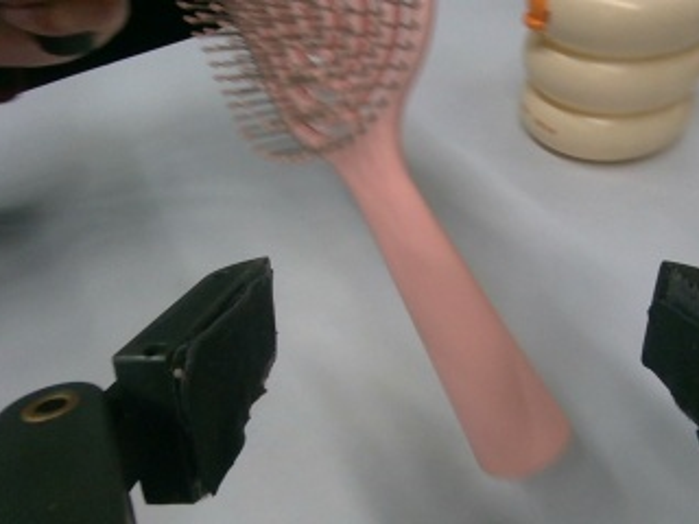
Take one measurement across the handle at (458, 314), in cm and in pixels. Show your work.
Actual size ≈ 11.4 cm
Edge pixels: (367, 131), (537, 471)
Size in pixels = √((537 − 367)² + (471 − 131)²) = 380 px
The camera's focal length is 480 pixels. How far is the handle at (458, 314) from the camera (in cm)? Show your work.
Depth = focal length × actual size / size in pixels = 480 × 11.4 / 380 = 14.4 cm
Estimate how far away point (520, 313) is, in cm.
22.3
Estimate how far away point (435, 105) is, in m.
0.35
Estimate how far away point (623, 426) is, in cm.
18.4
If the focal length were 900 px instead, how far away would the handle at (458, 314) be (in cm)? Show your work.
Depth = focal length × actual size / size in pixels = 900 × 11.4 / 380 = 27.0 cm
